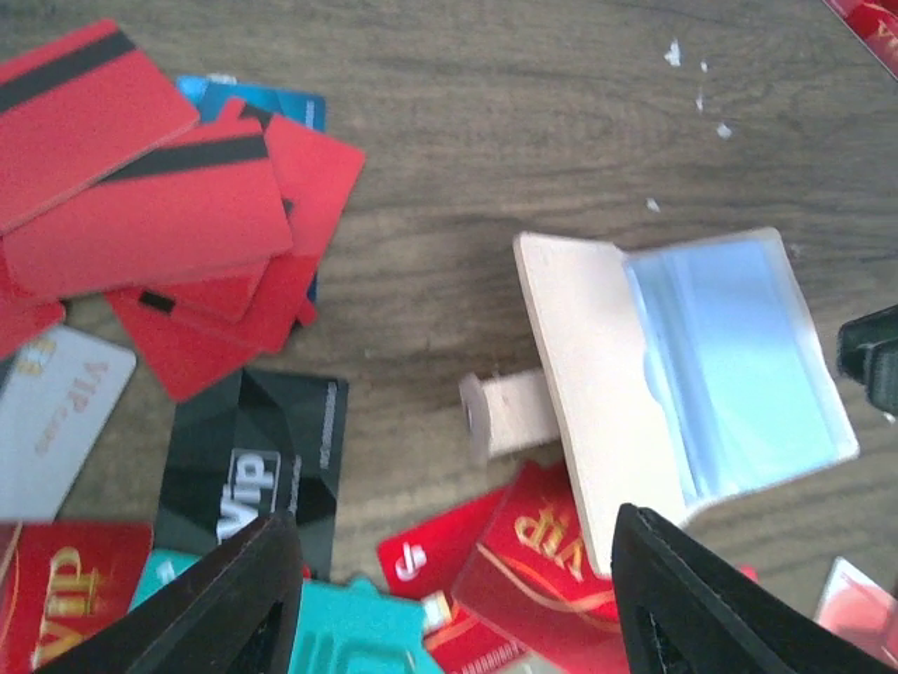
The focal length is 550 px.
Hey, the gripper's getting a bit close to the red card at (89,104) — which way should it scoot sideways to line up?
left

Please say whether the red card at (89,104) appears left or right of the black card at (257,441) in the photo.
left

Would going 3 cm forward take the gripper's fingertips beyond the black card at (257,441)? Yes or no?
No

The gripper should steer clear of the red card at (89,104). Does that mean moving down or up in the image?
down

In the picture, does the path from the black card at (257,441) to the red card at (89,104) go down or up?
up

